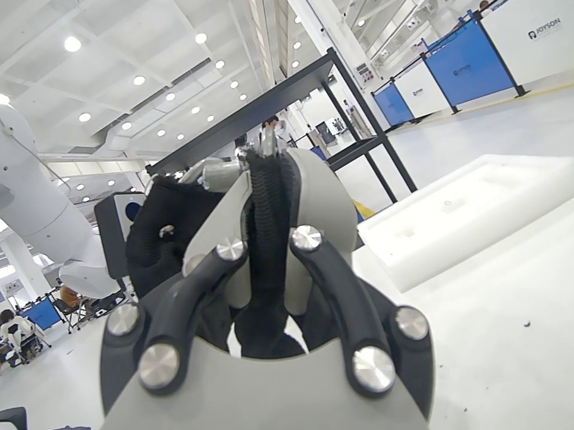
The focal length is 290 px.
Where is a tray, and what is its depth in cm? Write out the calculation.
Location: (477, 209)
Opposite edges: (377, 261), (567, 157)
Size in the image = √((567 − 377)² + (261 − 157)²) = 217 px
True size ≈ 30.5 cm
Depth = focal length × true size ÷ size in the image = 290 × 30.5 ÷ 217 = 40.8 cm
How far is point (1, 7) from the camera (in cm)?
305.7
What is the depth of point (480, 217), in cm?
37.6
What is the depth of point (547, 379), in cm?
19.8
